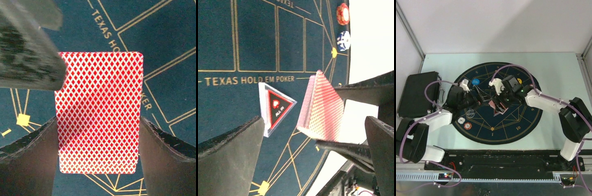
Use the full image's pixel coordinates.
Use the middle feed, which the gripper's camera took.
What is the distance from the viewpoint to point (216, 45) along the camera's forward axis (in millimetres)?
185

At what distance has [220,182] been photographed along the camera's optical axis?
8.7 centimetres

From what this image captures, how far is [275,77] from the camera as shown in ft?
0.821

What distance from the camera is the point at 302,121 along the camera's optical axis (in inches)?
6.43

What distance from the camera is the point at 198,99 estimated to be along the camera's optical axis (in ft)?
0.581

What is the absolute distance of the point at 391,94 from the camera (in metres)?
0.184

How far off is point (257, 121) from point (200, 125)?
0.078 m

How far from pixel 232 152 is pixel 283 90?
173 mm

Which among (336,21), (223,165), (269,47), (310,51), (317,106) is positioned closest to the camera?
(223,165)

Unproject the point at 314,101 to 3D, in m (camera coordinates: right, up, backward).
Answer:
(0.018, -0.003, -0.169)

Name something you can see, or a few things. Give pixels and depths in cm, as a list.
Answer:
- red triangular token (276, 106): 24.3 cm
- tilted card deck (323, 108): 18.3 cm

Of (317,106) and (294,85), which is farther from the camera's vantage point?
(294,85)

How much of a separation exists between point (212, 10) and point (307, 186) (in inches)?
12.68

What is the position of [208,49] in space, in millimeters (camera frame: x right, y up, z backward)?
(-84, 47, -180)

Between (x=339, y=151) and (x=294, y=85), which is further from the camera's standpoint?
(x=294, y=85)

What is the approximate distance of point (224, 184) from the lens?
0.090 meters

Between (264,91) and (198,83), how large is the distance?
0.074 m

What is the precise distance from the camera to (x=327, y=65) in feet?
1.180
